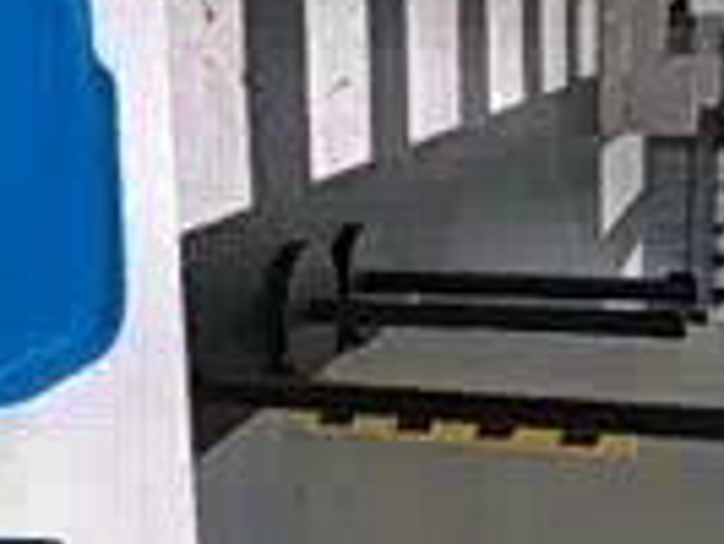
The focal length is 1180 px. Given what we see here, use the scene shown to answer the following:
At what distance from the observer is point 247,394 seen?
6.401ft

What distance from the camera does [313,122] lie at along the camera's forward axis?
2.824 meters

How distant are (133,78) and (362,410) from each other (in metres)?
1.277

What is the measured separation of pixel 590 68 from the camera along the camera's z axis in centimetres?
639.2

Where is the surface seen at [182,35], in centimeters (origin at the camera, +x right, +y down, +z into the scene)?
(-32.7, -44.2, 221.8)

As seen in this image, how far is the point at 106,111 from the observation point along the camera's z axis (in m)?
0.496

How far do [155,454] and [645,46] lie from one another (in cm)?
695.3

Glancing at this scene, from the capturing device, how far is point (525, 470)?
262.6 centimetres

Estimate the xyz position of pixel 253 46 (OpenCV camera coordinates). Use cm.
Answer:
(-22.1, -47.7, 249.3)

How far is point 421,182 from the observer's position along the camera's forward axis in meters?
3.638

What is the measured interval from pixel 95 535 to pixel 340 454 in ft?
7.099

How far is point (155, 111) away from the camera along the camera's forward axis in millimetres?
669

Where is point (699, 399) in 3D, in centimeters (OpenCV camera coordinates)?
(76.5, 28.9, 261.2)

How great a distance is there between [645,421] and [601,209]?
5239 millimetres

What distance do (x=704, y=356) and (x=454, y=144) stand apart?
1367 mm

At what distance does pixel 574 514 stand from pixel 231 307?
88.1cm

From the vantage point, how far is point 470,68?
161.35 inches

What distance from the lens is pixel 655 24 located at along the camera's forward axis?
7211 millimetres
